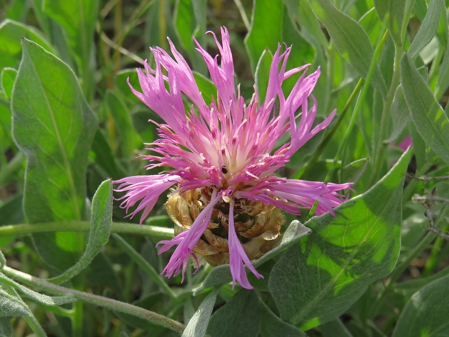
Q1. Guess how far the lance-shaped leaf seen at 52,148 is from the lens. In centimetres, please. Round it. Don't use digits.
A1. Eighteen centimetres

